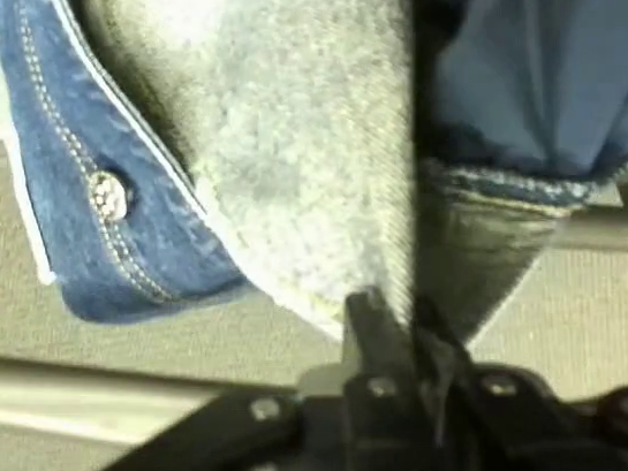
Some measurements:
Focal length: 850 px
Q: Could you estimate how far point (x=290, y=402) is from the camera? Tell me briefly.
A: The range from the camera to point (x=290, y=402) is 12.3 cm.
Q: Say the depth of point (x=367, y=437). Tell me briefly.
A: Seen from the camera, point (x=367, y=437) lies at a depth of 10.9 cm.
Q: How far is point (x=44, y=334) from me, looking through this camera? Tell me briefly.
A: The camera sees point (x=44, y=334) at a depth of 110.2 cm.
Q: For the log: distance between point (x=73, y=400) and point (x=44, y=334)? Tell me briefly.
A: The segment joining point (x=73, y=400) and point (x=44, y=334) has a length of 86.5 cm.
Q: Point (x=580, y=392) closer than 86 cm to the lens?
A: No.
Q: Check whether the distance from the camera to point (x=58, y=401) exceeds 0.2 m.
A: Yes.
